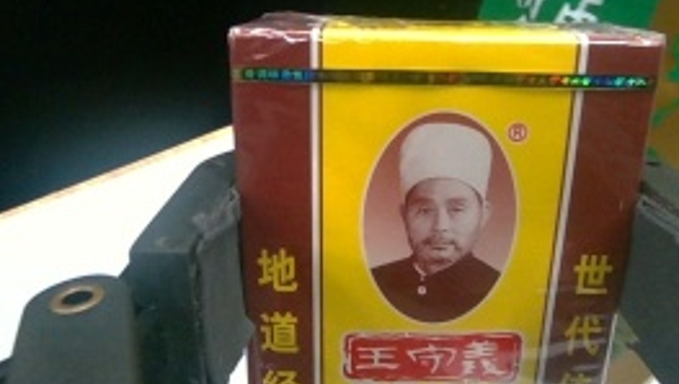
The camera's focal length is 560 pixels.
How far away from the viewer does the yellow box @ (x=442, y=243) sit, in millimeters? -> 83 mm
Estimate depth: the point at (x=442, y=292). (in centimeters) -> 8.6 cm
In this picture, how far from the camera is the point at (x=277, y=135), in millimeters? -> 79 mm
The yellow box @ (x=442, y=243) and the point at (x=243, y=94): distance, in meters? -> 0.036 m
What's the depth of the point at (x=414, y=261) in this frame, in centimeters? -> 8.4 cm
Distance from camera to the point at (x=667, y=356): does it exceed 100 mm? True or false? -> false
